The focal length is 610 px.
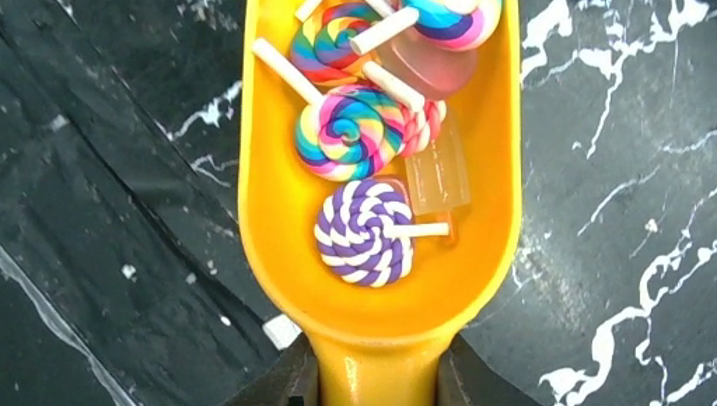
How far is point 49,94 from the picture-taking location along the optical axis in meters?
0.303

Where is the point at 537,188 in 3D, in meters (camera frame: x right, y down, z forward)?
(0.089, -0.007, 0.299)

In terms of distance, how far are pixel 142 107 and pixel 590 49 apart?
0.718 ft

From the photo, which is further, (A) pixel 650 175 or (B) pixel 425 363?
(A) pixel 650 175

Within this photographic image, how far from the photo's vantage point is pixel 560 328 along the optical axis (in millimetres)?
298

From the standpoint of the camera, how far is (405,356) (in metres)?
0.111

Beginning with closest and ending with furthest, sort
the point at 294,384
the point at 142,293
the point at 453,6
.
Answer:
the point at 294,384 → the point at 453,6 → the point at 142,293

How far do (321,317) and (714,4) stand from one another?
290 millimetres

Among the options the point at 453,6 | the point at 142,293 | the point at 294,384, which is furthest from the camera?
the point at 142,293

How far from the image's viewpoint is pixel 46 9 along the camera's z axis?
0.303m

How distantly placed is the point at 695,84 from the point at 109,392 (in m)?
0.326

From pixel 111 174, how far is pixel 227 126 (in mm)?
61

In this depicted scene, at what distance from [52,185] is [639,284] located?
11.55 inches

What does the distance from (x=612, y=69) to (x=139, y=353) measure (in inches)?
10.71

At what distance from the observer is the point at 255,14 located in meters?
0.133

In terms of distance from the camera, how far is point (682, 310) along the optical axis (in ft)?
0.983

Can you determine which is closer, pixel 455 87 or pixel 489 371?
pixel 489 371

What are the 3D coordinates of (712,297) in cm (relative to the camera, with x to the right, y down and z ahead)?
(18.3, 4.8, 30.0)

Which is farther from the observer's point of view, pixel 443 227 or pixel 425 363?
pixel 443 227

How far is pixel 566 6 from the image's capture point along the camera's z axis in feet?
0.988

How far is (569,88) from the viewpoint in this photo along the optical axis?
0.986ft

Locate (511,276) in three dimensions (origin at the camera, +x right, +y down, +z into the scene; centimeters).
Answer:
(7.7, 3.7, 29.8)

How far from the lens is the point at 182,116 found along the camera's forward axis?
0.976 feet
